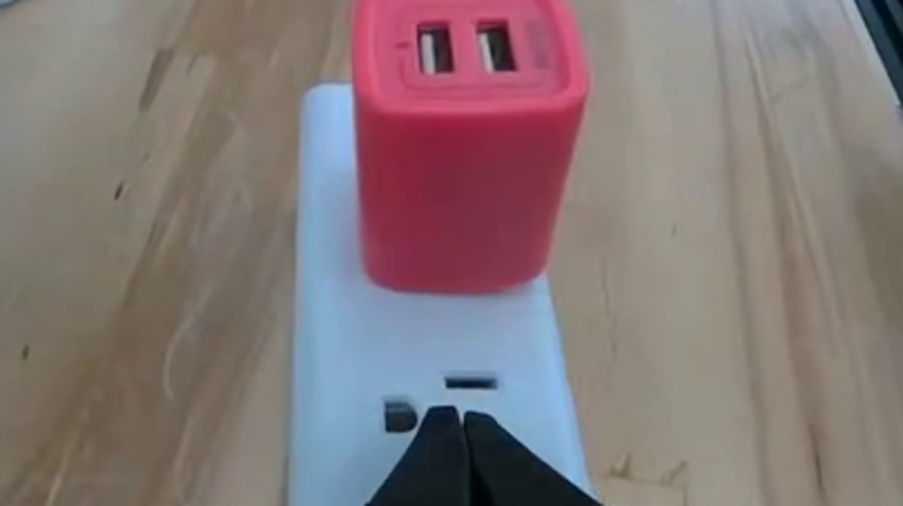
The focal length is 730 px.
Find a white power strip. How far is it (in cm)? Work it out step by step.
Position in the image: (384, 342)
Edges: (295, 334), (556, 334)
Span in pixels = 556 - 295 = 261 px
Real span ≈ 4.3 cm
Distance from the camera = focal length · real span / span in pixels = 730 · 4.3 / 261 = 12.0 cm
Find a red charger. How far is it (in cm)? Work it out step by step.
Position in the image: (469, 50)
Edges: (357, 135), (576, 135)
Span in pixels = 576 - 357 = 219 px
Real span ≈ 3.0 cm
Distance from the camera = focal length · real span / span in pixels = 730 · 3.0 / 219 = 10.0 cm
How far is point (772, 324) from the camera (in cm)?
14.7
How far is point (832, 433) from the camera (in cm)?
13.4
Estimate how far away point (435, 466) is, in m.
0.09
